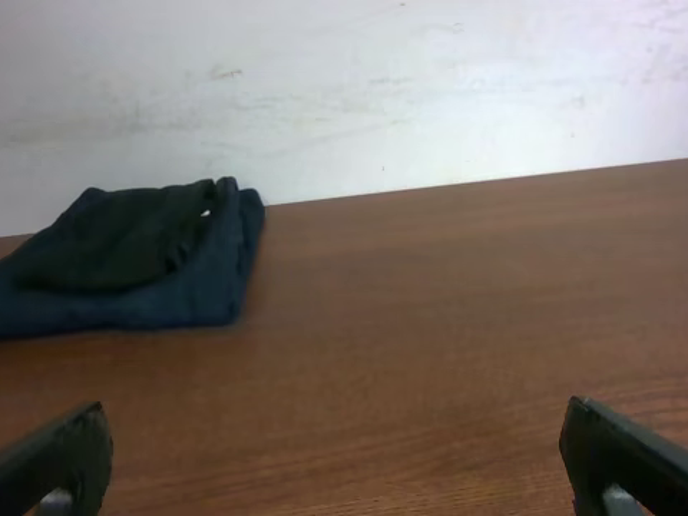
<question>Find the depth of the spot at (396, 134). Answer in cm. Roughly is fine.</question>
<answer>60 cm</answer>
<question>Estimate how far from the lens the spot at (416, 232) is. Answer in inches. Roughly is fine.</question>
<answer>21 in</answer>
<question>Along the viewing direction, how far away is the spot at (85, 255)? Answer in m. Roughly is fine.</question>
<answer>0.42 m</answer>
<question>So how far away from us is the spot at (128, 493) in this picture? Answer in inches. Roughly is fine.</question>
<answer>11 in</answer>
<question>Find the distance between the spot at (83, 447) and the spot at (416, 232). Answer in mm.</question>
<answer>462 mm</answer>
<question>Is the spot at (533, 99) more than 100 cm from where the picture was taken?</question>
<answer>no</answer>
